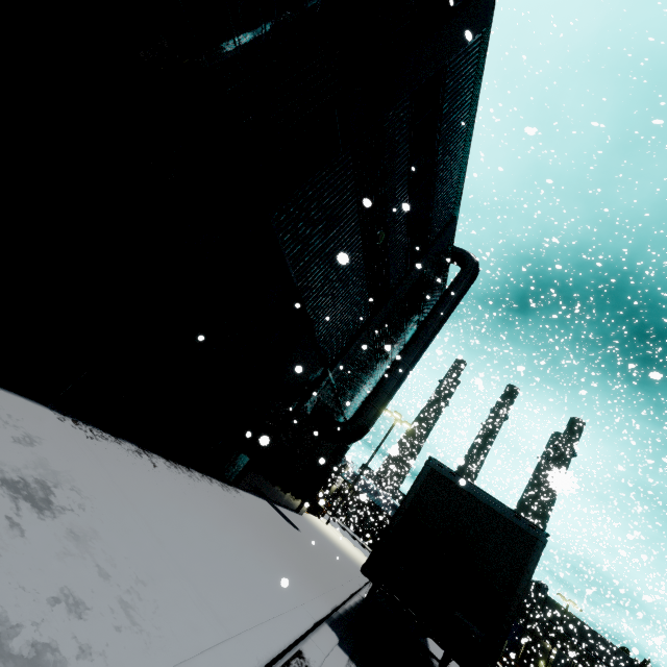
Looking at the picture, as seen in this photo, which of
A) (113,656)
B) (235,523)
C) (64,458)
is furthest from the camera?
(235,523)

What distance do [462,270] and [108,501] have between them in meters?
17.7

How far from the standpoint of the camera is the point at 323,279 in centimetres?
972

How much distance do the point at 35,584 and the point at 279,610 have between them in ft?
12.2

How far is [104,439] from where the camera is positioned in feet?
18.4

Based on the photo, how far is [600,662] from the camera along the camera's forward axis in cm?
4050

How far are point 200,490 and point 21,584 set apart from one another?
5548 millimetres

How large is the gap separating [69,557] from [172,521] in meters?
2.29

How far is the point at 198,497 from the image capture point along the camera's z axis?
6719mm

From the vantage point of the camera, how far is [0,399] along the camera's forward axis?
409 centimetres

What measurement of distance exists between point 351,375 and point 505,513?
8.75 meters

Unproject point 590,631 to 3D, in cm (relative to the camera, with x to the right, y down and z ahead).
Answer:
(3240, 3753, 4206)

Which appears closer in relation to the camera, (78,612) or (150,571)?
(78,612)

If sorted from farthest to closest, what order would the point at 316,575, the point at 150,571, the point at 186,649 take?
the point at 316,575
the point at 150,571
the point at 186,649

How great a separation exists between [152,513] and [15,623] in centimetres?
276

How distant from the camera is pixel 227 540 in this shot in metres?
5.79

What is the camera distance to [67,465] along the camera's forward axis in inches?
153

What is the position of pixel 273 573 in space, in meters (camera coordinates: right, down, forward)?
(-1.09, 4.39, 6.09)

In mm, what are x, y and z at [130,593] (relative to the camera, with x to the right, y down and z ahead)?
(-1719, 2205, 2828)

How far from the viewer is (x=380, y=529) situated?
163ft

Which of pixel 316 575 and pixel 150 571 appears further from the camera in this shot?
pixel 316 575

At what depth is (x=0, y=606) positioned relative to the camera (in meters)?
1.93

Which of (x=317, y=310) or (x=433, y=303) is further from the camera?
(x=433, y=303)
